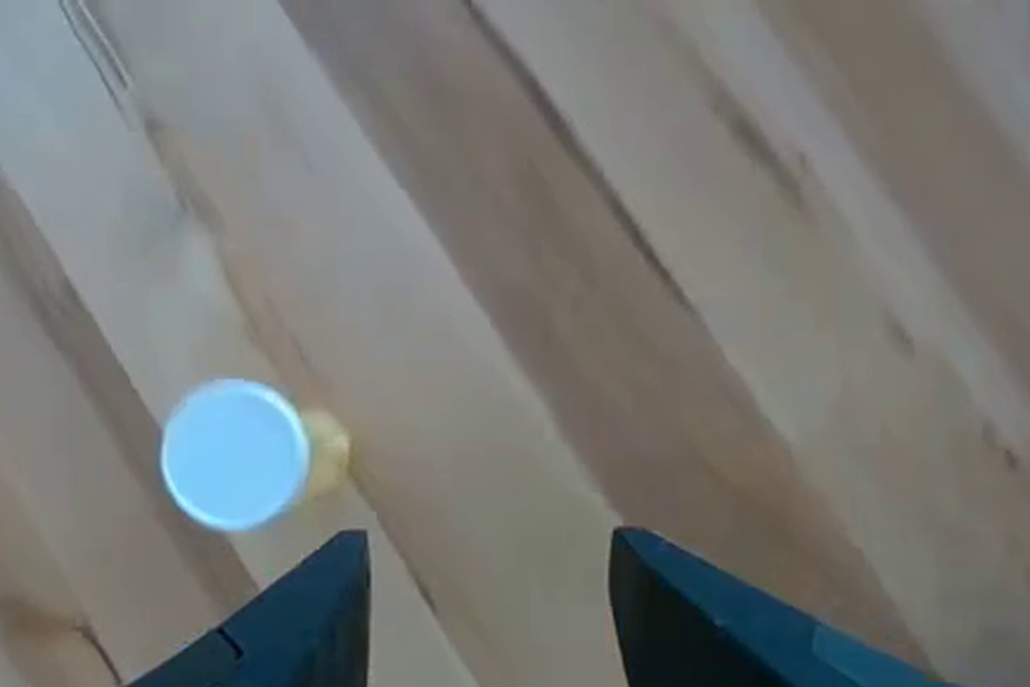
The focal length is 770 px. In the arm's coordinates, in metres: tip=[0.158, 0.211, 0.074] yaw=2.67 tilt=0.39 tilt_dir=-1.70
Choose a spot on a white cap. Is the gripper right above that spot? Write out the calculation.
White cap: pixel (240, 453)
Going straight down, the gripper lands at: (519, 501)
Error right in the image: about -0.050 m
Error up in the image: about 0.014 m
Image right, in the arm's axes = (cos(yaw), sin(yaw)) = (cos(2.67), sin(2.67)) = (-0.891, 0.454)
Image up, in the arm's axes = (-sin(yaw), cos(yaw)) = (-0.454, -0.891)
Move = error right * image right + error up * image up = -0.050 * (-0.891, 0.454) + 0.014 * (-0.454, -0.891) = (0.038, -0.035) m
Goal = tip + move = (0.158, 0.211) + (0.038, -0.035) = (0.196, 0.176) m
Distance to move = sqrt(0.038^2 + (-0.035)^2) = 0.052 m
Lined up (within 0.02 m)? 0.052 >= 0.02, so no
